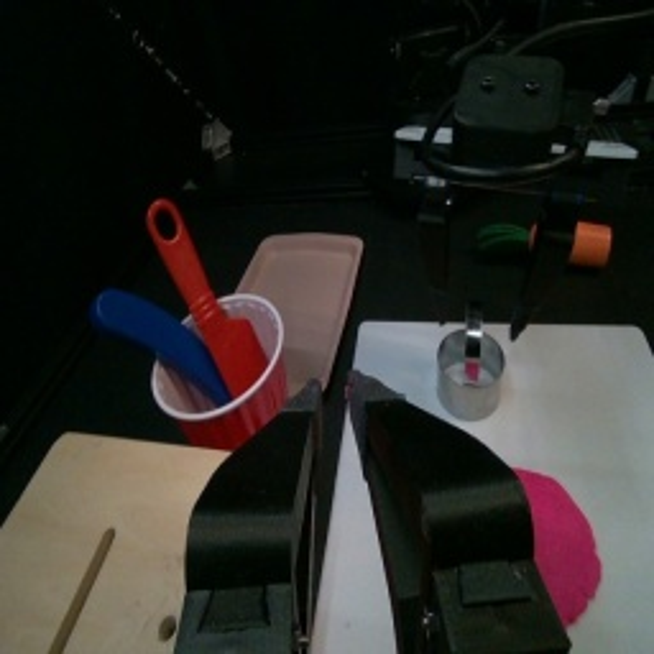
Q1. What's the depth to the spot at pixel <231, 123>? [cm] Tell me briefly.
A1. Somewhere near 76.5 cm.

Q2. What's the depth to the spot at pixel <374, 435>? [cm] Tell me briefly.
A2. Somewhere near 10.8 cm.

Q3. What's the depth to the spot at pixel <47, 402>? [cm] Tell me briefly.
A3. Somewhere near 44.0 cm.

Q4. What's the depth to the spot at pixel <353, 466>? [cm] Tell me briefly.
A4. Somewhere near 33.1 cm.

